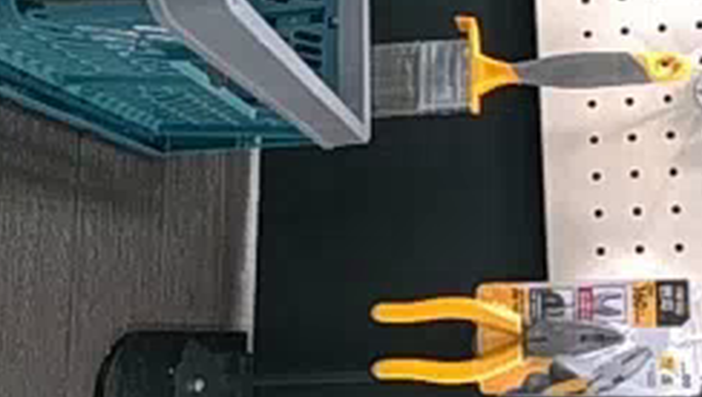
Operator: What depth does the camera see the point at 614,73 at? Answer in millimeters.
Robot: 397
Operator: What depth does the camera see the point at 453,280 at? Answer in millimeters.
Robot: 511
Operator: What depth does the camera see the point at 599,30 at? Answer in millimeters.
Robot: 481
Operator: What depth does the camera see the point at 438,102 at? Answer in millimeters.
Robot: 420
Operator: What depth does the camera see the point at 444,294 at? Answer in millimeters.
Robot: 512
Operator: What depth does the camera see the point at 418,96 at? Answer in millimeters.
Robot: 424
